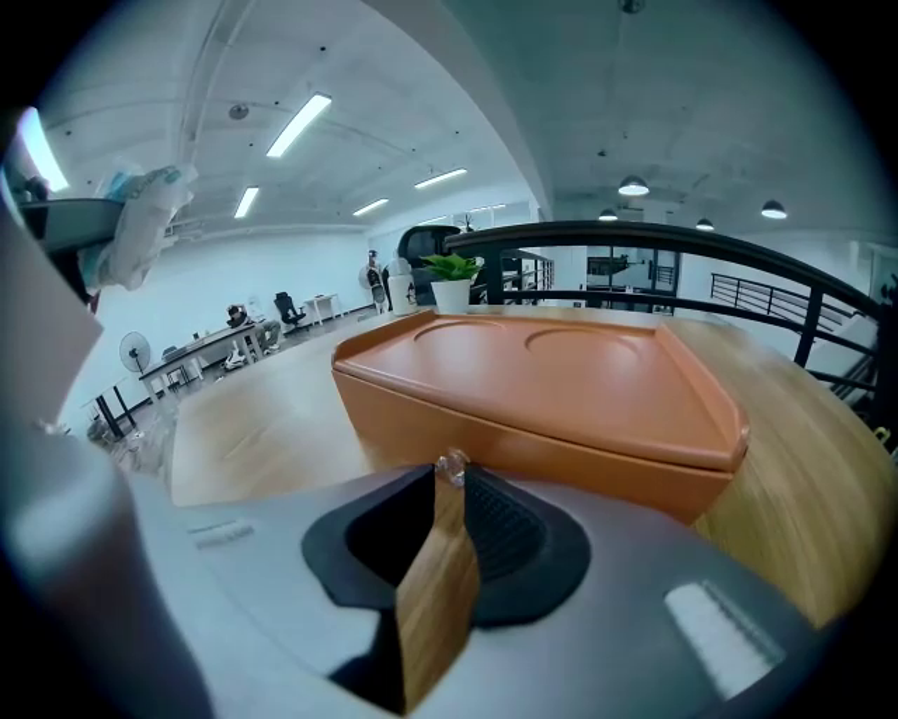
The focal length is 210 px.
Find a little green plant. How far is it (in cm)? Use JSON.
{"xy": [451, 268], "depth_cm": 54.3}
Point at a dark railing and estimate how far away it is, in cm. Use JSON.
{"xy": [487, 243], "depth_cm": 74.1}
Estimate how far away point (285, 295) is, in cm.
462.9
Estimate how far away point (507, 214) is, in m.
4.299
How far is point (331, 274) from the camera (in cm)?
559.3
